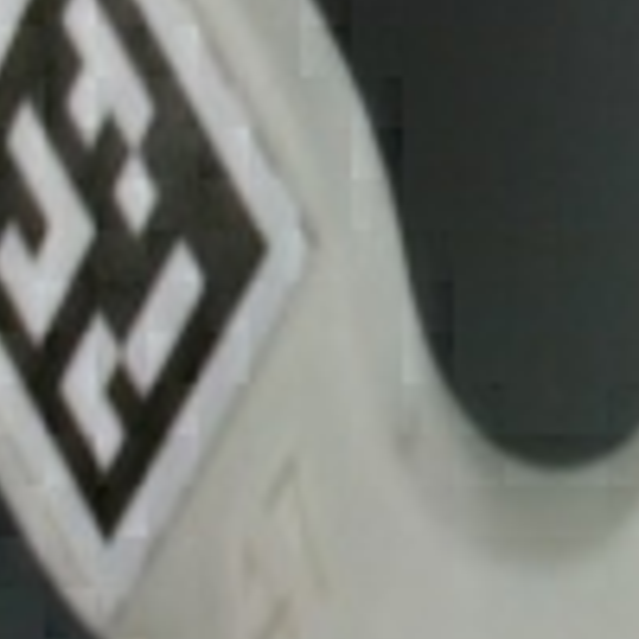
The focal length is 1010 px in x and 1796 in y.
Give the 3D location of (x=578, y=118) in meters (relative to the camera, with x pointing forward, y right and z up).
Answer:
(0.190, 0.050, 0.022)

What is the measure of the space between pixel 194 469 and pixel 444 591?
0.061 ft

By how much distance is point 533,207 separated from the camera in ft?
0.628

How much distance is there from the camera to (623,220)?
19.3 cm

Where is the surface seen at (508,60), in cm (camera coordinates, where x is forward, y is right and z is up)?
(18.8, 3.5, 2.8)

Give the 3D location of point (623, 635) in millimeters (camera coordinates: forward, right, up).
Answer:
(68, 21, -12)

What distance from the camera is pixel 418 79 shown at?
18.7cm

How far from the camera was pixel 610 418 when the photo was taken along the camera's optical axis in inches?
7.75

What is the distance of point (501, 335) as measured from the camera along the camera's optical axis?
194mm

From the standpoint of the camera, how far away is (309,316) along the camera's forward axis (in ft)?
0.231

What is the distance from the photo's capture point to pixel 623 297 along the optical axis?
194mm

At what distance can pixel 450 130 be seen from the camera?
18.9 cm

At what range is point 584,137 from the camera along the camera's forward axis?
0.190 m

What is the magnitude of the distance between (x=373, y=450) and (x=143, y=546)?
1.8 cm
